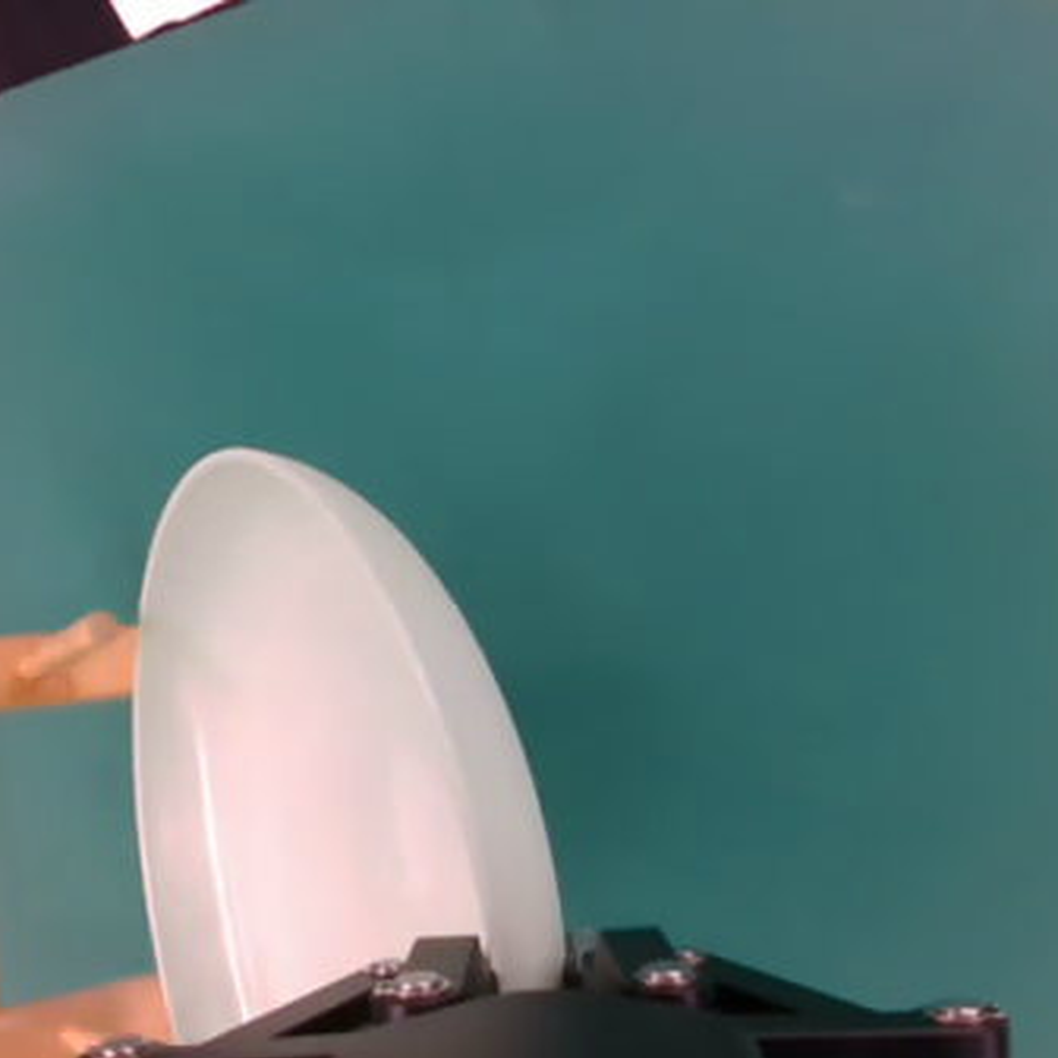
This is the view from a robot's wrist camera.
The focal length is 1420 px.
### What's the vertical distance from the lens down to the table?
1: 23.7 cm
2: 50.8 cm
2: 50.8 cm

